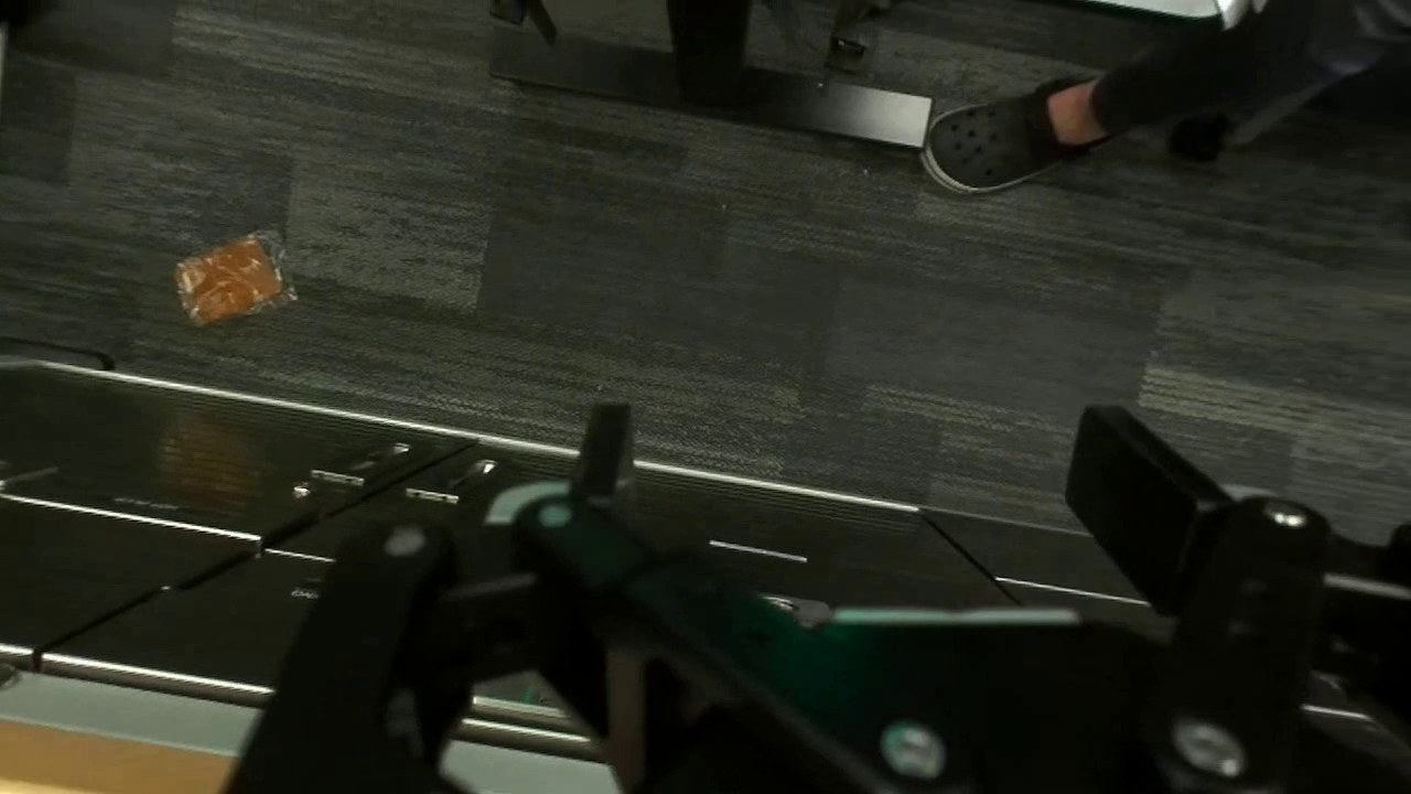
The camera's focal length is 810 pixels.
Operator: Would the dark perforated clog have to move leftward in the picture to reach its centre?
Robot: yes
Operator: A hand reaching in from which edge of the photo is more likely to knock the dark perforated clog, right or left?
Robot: right
